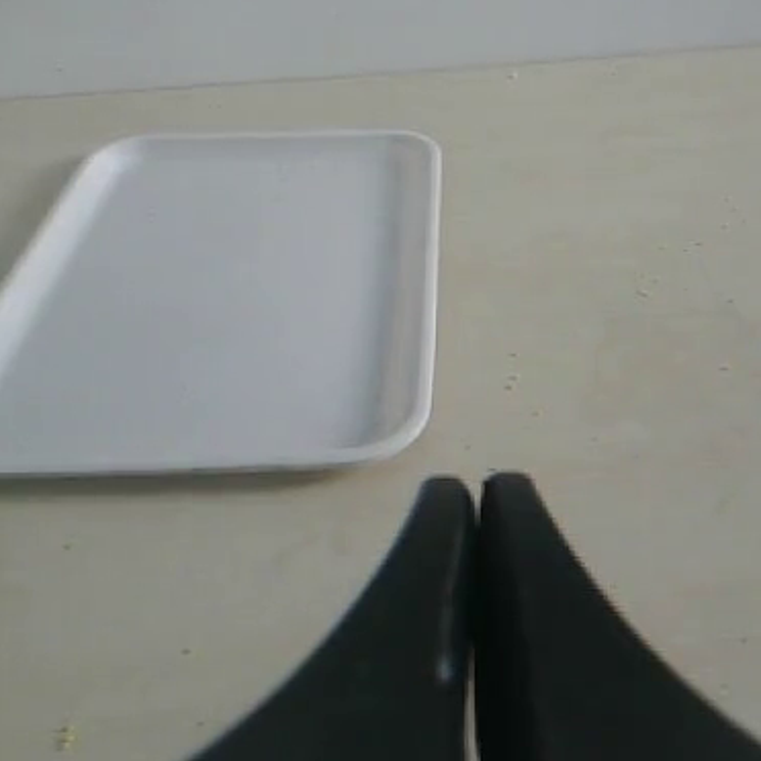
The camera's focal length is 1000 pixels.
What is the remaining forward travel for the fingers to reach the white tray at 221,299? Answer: roughly 0.326 m
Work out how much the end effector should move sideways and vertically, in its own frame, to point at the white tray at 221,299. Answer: 0.114 m to the left; 0.097 m down
